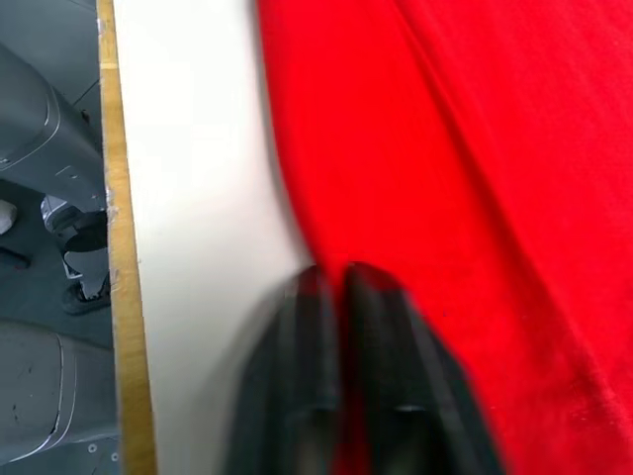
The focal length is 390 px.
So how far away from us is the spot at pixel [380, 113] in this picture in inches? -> about 4.7 inches
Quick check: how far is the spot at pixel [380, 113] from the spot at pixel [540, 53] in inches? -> about 3.0 inches
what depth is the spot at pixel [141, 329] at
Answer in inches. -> about 3.4 inches
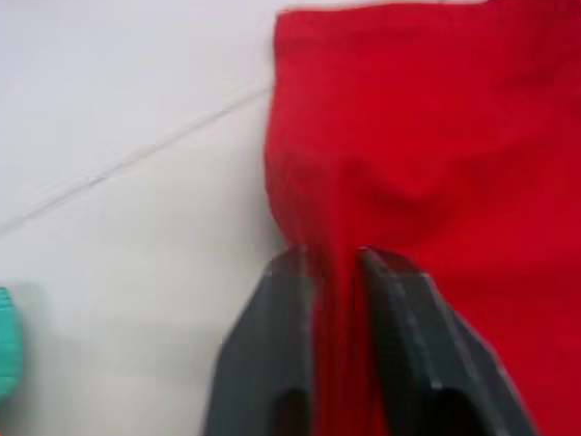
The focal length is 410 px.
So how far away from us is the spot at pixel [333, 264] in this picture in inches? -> about 3.4 inches
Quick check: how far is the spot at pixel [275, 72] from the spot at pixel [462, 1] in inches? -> about 4.6 inches
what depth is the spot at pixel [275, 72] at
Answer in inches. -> about 7.3 inches
